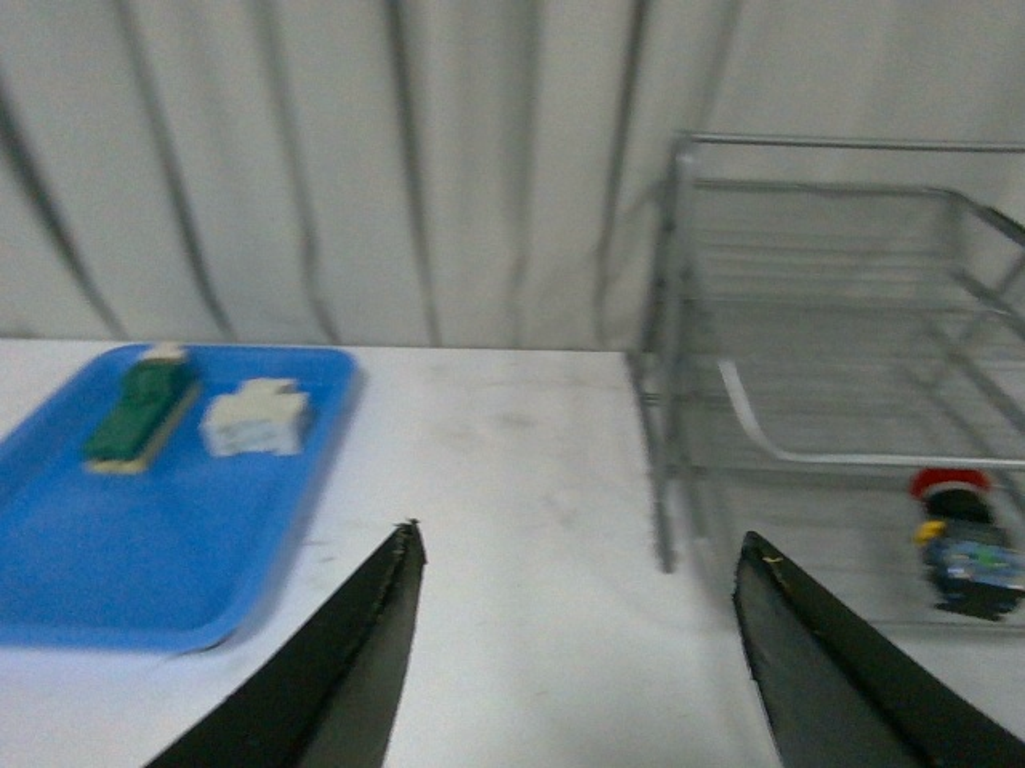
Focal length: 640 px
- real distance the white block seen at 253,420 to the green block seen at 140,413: 11.1cm
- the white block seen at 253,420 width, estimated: 8.6cm
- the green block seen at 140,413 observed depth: 56.3cm
